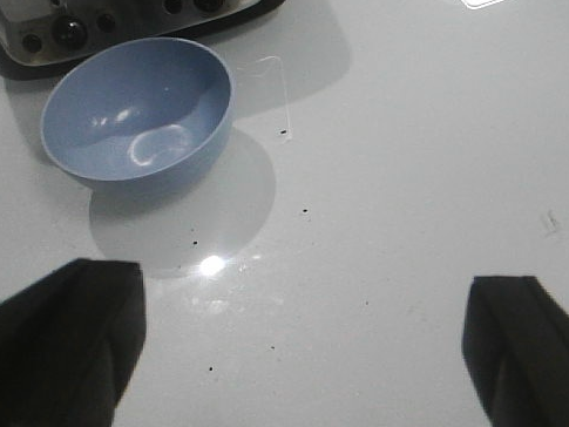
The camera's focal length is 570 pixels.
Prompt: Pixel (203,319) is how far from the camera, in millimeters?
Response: 368 millimeters

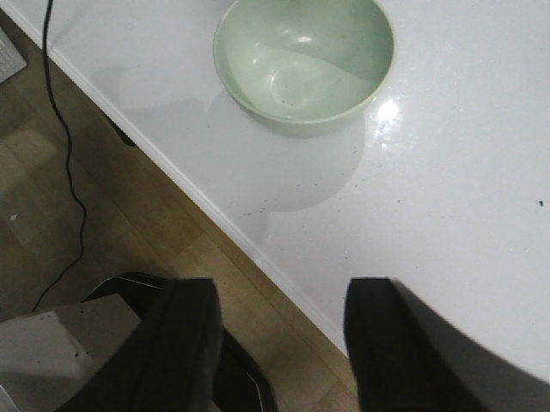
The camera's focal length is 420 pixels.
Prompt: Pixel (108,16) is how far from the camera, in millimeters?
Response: 408 millimeters

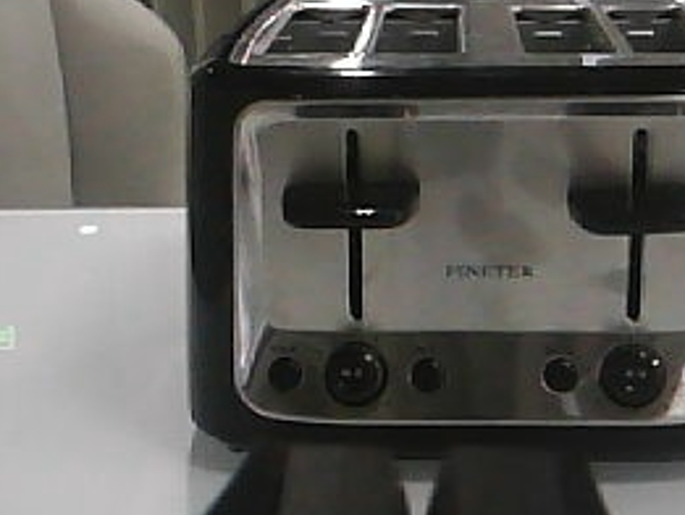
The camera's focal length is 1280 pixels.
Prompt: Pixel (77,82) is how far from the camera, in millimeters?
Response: 1676 millimeters

